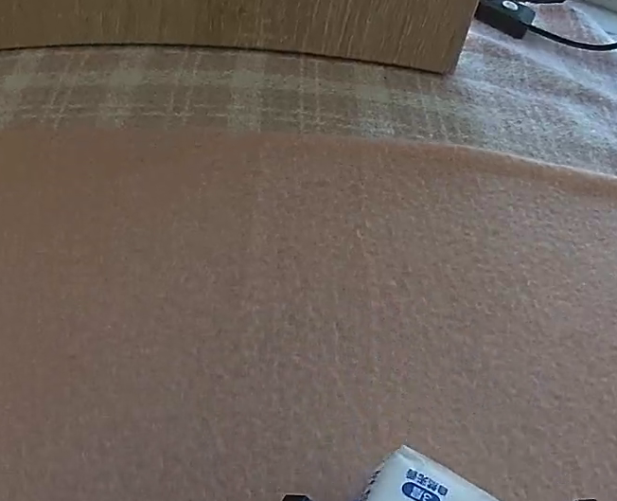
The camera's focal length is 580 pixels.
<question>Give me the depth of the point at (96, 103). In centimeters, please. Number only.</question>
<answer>20.6</answer>
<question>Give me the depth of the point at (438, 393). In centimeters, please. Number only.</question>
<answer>14.8</answer>
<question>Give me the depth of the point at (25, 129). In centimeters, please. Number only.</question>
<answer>19.5</answer>
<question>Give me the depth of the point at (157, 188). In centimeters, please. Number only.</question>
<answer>18.2</answer>
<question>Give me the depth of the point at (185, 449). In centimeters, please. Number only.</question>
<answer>13.2</answer>
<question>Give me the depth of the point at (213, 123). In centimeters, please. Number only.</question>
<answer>20.5</answer>
